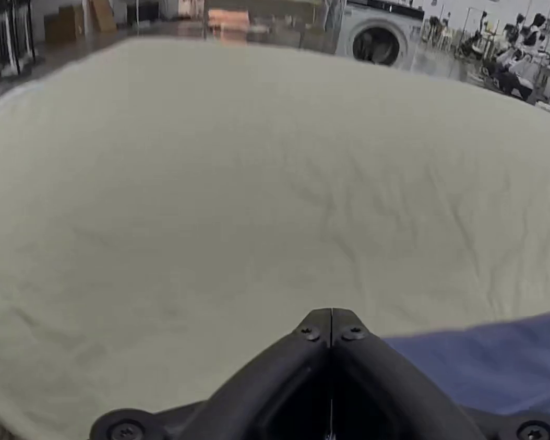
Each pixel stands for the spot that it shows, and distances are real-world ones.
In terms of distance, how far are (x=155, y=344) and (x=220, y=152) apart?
0.906 ft

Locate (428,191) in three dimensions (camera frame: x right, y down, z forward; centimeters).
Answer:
(21.6, -3.7, 37.9)

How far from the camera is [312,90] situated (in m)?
0.633

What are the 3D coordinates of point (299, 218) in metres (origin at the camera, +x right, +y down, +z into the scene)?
(0.026, -0.001, 0.326)

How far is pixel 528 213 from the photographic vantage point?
1.165ft

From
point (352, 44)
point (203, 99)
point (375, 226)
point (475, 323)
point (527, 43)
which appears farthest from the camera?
point (527, 43)

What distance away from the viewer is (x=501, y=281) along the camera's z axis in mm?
267

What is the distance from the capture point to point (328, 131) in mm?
481

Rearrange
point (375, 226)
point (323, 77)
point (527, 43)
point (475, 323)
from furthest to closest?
1. point (527, 43)
2. point (323, 77)
3. point (375, 226)
4. point (475, 323)

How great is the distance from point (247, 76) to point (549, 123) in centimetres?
116.5

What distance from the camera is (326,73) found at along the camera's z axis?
29.72 inches

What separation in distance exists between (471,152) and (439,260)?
331mm

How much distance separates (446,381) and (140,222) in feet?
1.067

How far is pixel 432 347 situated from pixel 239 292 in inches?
6.82

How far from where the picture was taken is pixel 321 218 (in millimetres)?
329

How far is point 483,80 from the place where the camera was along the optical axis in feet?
12.937

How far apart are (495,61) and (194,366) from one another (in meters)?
6.262

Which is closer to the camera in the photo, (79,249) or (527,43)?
(79,249)

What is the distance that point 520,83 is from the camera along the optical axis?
3.250m

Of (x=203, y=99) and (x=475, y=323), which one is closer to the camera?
(x=475, y=323)

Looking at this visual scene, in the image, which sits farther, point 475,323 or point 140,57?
point 140,57

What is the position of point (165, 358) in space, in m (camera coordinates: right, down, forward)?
(-0.087, 0.107, 0.206)

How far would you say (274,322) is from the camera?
0.781ft
